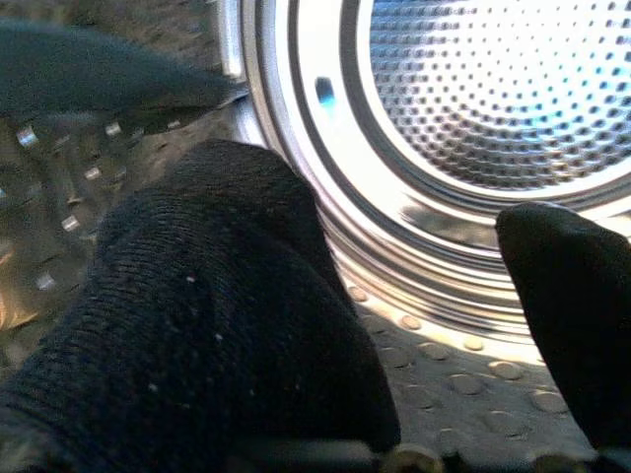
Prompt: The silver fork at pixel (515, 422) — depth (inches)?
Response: I don't see a silver fork.

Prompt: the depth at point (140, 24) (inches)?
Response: 14.7 inches

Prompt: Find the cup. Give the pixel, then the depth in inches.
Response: I don't see the cup anywhere in the frame.

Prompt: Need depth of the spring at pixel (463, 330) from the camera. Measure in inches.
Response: There isn't a spring in this view.

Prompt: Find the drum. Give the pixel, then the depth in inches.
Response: (494, 88), 16.1 inches

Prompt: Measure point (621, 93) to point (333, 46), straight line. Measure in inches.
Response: 11.2 inches

